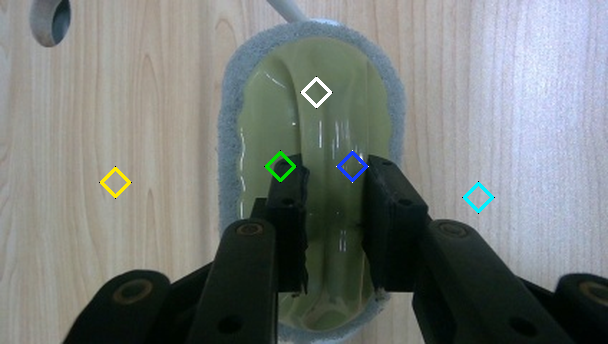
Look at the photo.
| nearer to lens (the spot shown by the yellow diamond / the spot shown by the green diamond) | spot shown by the green diamond |
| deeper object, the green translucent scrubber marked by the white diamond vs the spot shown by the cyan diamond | spot shown by the cyan diamond |
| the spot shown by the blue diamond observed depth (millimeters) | 99 |
